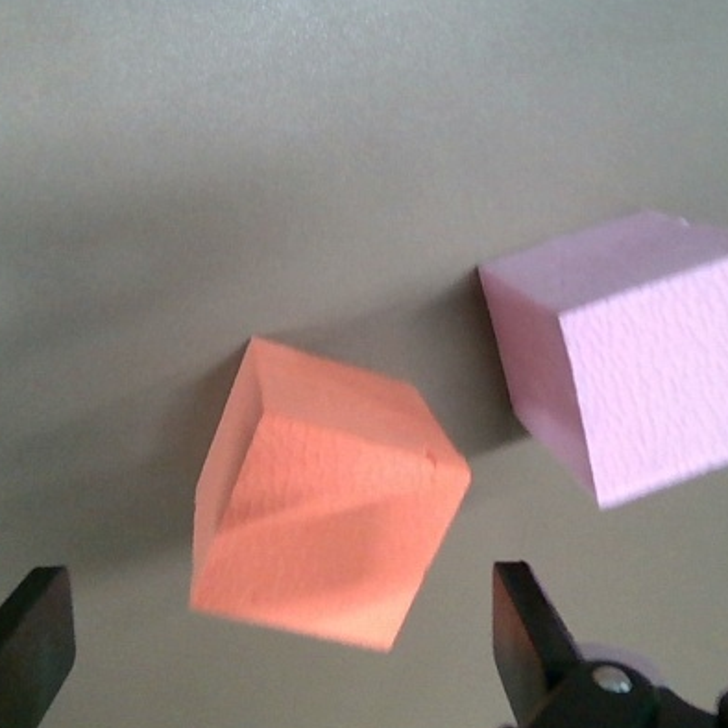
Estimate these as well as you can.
> After img = np.flipud(img), which side of the pink block seen at (645,351) is the orange block seen at (326,499) on, left or right?
left
> To back away from the pink block seen at (645,351), should the gripper move toward the left or right side of the image?
left
